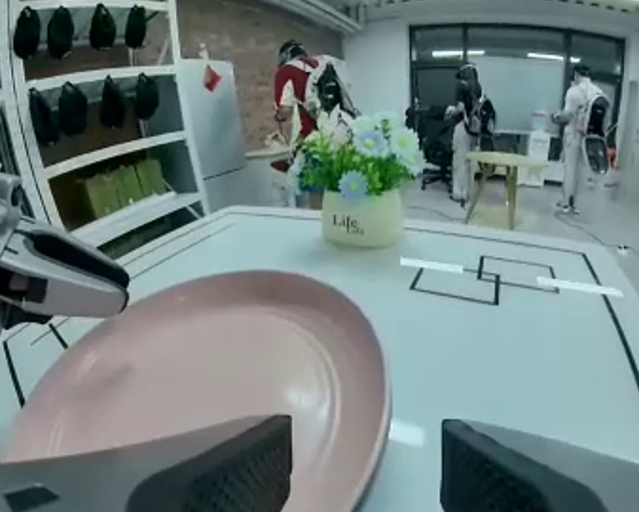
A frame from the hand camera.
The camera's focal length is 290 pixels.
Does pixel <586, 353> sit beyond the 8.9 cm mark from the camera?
Yes.
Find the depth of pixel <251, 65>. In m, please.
Around 2.997 m.
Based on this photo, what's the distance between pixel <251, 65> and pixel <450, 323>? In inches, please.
Around 143.8 in.
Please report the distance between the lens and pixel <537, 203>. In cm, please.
Around 286.7 cm.
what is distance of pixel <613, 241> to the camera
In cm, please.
Around 185.7 cm.
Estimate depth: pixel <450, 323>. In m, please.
Around 0.251 m.
